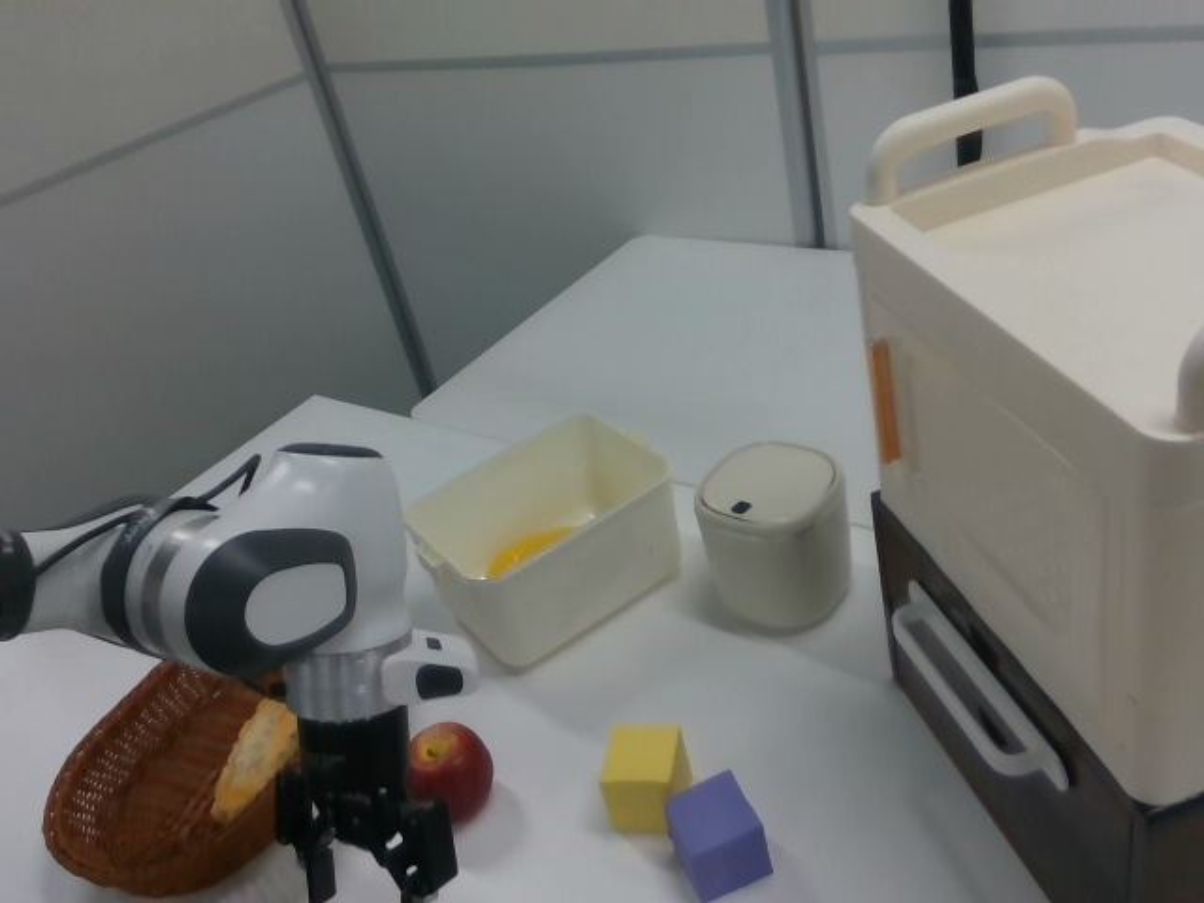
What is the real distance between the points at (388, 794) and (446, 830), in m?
0.047
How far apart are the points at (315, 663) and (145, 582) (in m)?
0.123
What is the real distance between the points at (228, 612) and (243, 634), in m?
0.016
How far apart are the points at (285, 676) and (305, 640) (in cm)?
8.8
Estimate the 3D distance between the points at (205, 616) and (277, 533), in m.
0.065
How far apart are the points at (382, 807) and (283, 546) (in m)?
0.217
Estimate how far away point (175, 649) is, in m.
0.672
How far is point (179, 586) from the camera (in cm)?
65.7
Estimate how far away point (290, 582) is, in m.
0.677
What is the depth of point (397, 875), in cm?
78.5
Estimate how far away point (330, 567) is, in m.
0.700
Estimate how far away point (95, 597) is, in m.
0.705
